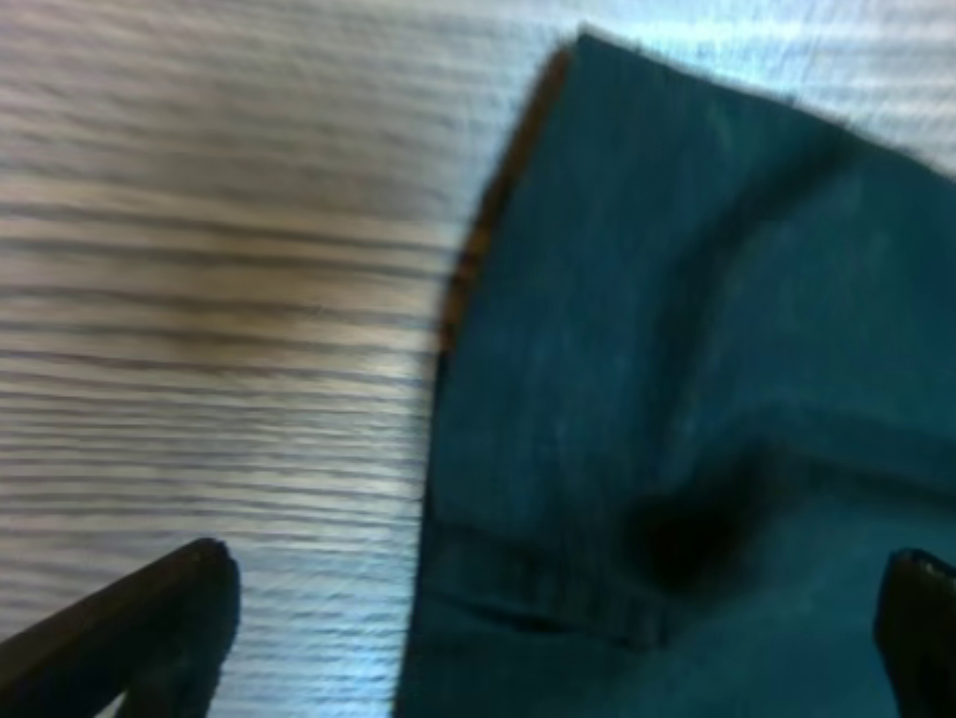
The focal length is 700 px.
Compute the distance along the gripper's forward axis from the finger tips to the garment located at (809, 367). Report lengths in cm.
6.4 cm
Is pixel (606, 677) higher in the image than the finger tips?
no
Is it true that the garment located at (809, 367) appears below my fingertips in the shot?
no
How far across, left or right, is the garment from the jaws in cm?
right 5.5 cm
